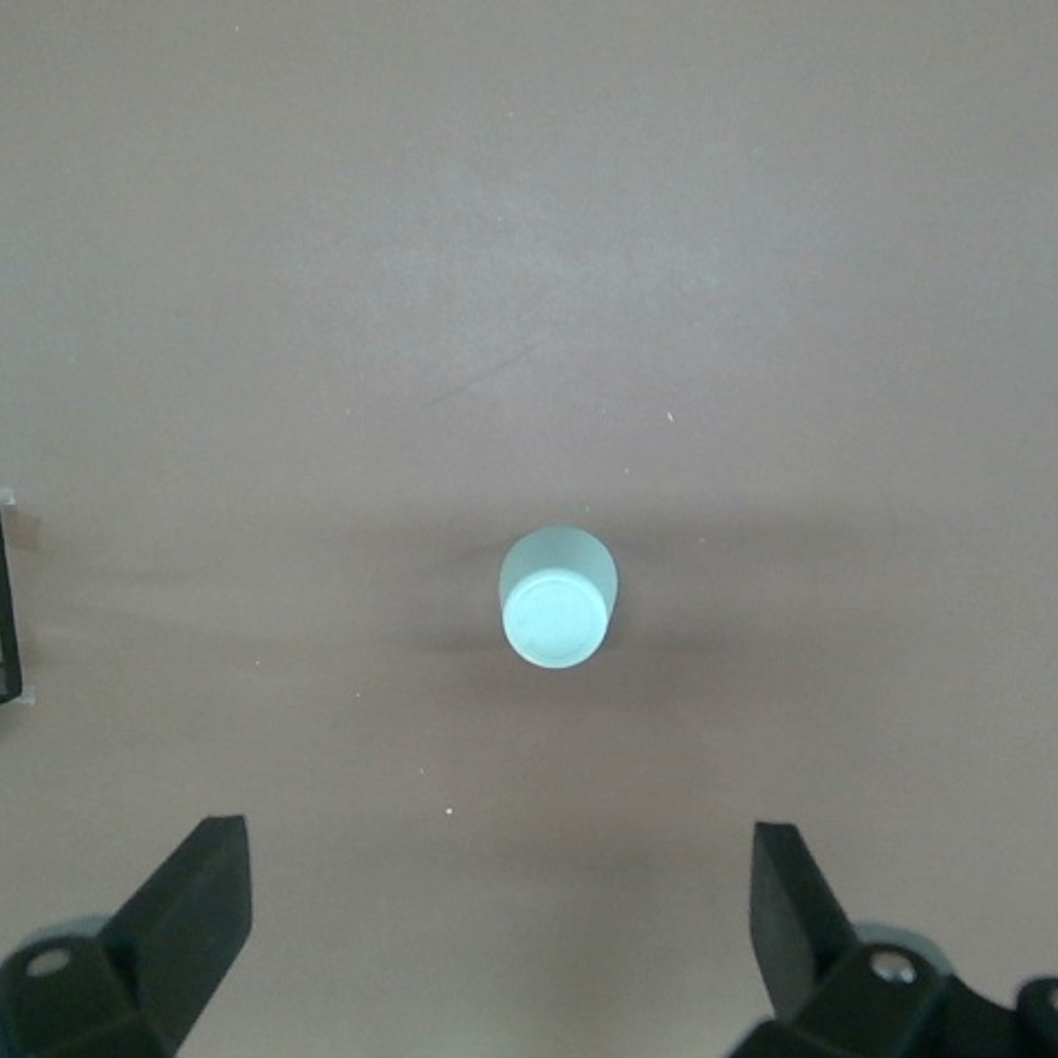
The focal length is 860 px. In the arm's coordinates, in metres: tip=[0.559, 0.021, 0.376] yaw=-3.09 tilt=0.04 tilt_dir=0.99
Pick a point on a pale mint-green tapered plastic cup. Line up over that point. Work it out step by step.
Pale mint-green tapered plastic cup: at (556, 571)
Where the gripper would land: (552, 559)
Error right in the image: about 0.003 m
Error up in the image: about -0.004 m
Image right, in the arm's axes = (cos(yaw), sin(yaw)) = (cos(-3.09), sin(-3.09)) = (-0.999, -0.052)
Image up, in the arm's axes = (-sin(yaw), cos(yaw)) = (0.052, -0.999)
Move = error right * image right + error up * image up = 0.003 * (-0.999, -0.052) + (-0.004) * (0.052, -0.999) = (-0.003, 0.004) m
Goal = tip + move = (0.559, 0.021) + (-0.003, 0.004) = (0.556, 0.025) m
Distance to move = sqrt((-0.003)^2 + 0.004^2) = 0.005 m
Lined up to begin with (within 0.02 m)? 0.005 < 0.02, so yes
